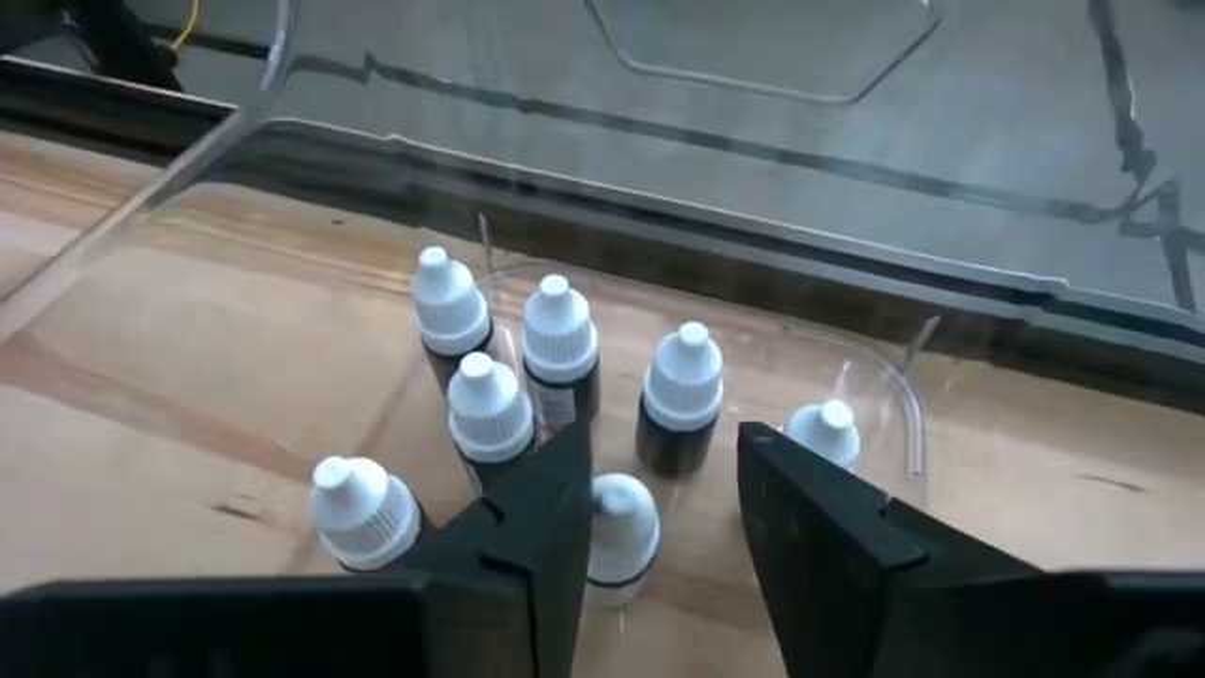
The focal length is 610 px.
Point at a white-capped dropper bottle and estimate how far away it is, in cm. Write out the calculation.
Pixel: (366, 509)
Endpoints: (322, 541), (398, 479)
Span in pixels = √((398 − 322)² + (541 − 479)²) = 98 px
Real span ≈ 1.7 cm
Depth = focal length × real span / span in pixels = 610 × 1.7 / 98 = 10.6 cm
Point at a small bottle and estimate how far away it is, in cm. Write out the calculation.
Pixel: (492, 420)
Endpoints: (451, 434), (528, 399)
Span in pixels = √((528 − 451)² + (434 − 399)²) = 85 px
Real span ≈ 1.8 cm
Depth = focal length × real span / span in pixels = 610 × 1.8 / 85 = 12.9 cm
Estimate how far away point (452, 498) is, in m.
0.157
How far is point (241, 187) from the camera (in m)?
0.227
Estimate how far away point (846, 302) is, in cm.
18.6
